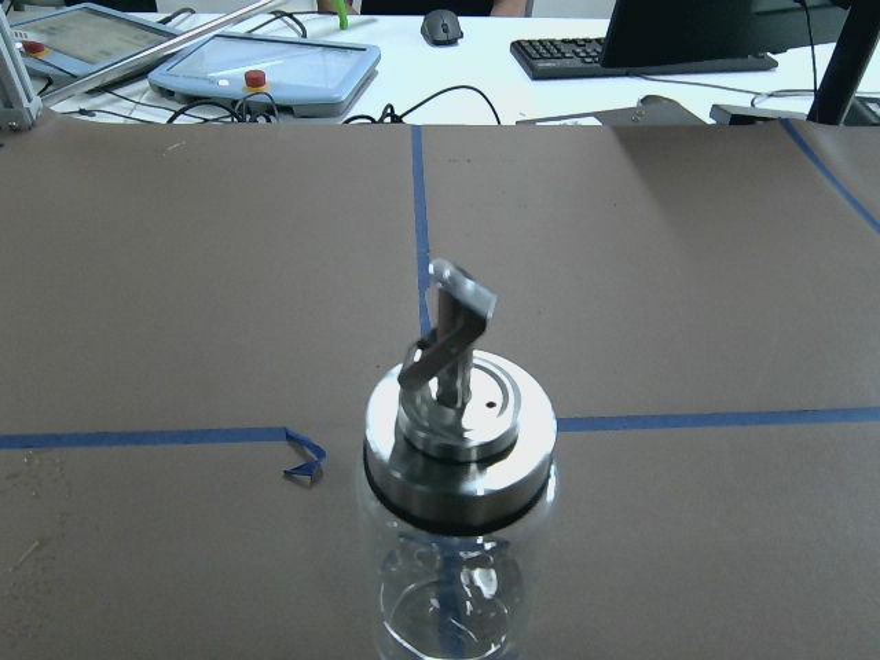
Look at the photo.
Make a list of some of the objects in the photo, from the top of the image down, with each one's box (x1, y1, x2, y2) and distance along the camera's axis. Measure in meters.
- black computer mouse: [421, 10, 463, 45]; 1.128 m
- black keyboard: [510, 37, 777, 80]; 1.050 m
- red push button: [21, 40, 50, 56]; 0.941 m
- red push button: [245, 69, 267, 91]; 0.865 m
- black cable: [342, 85, 502, 125]; 0.737 m
- glass oil dispenser bottle: [359, 260, 557, 660]; 0.159 m

